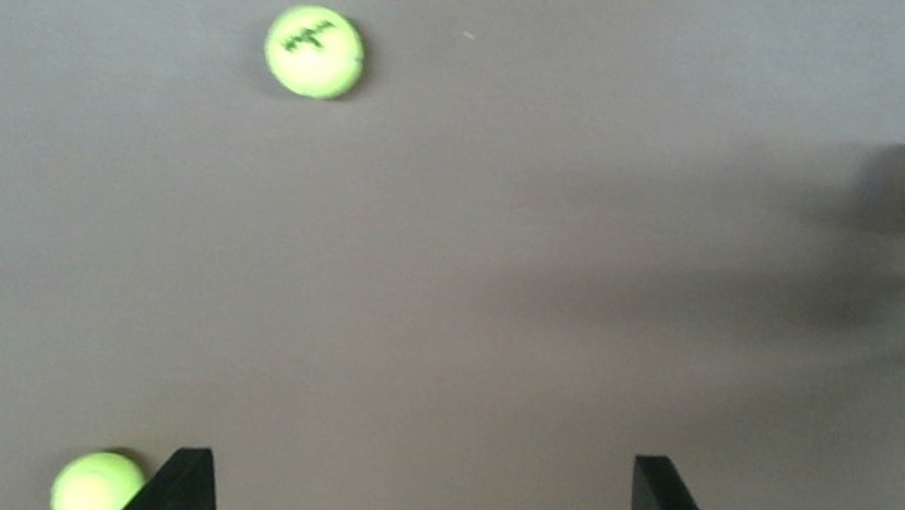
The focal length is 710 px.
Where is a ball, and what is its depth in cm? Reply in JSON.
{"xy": [310, 44], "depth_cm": 51.5}
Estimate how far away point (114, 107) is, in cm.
57.3
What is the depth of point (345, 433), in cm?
63.9
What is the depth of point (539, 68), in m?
0.590
